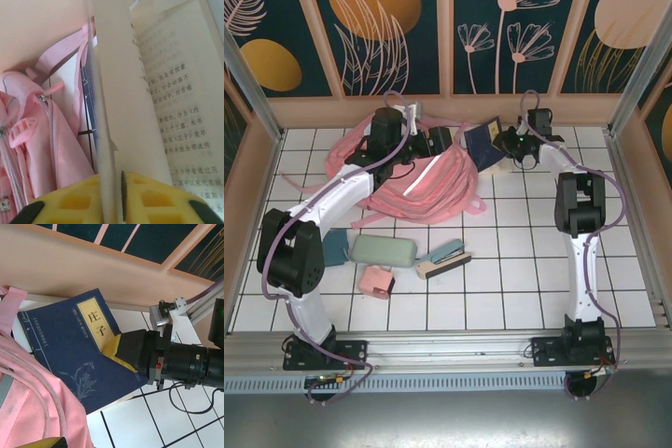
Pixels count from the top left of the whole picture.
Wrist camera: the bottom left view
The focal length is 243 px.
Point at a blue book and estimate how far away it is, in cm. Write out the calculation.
Position in the image: (74, 346)
Edge pixels: (56, 303), (110, 403)
Size in pixels = sqrt((110 - 56)^2 + (403 - 303)^2) = 114 px
True size ≈ 18.5 cm
Distance = focal length * true size / size in pixels = 243 * 18.5 / 114 = 39.4 cm
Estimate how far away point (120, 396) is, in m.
0.36
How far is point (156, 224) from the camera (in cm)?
40.4
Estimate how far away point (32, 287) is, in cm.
40.5
